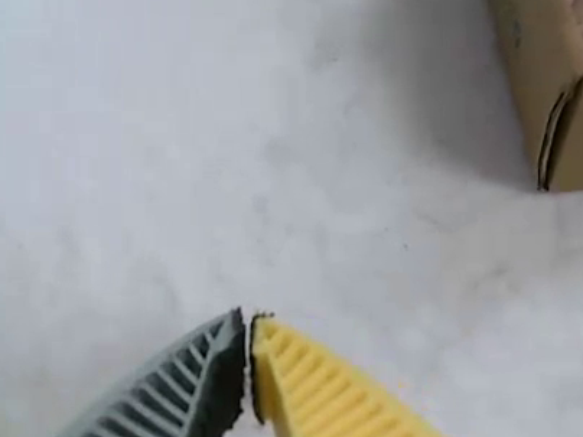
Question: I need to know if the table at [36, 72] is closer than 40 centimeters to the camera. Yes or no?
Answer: Yes

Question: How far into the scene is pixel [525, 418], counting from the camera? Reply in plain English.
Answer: Somewhere near 17.2 centimeters.

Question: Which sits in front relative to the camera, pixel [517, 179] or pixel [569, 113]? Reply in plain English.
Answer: It looks like pixel [569, 113] is nearer.

